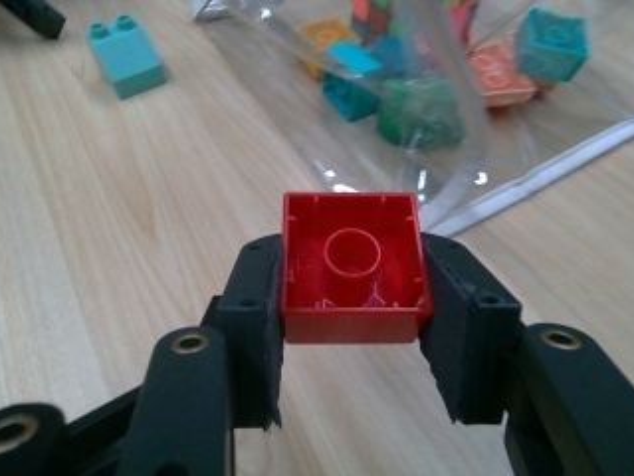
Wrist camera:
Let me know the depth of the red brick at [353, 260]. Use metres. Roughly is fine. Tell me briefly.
From the lens, the red brick at [353, 260] is about 0.11 m away.
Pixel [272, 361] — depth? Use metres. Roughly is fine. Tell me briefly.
The distance from the camera to pixel [272, 361] is 0.08 m.
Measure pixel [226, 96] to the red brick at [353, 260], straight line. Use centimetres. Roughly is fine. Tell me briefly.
Straight-line distance, pixel [226, 96] to the red brick at [353, 260]: 19 cm.
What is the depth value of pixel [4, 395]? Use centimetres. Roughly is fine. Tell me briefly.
In camera coordinates, pixel [4, 395] has a depth of 16 cm.
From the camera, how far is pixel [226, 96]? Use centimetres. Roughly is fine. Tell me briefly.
From where the picture was taken, pixel [226, 96] is about 27 cm away.
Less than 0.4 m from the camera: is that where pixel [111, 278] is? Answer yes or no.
Yes
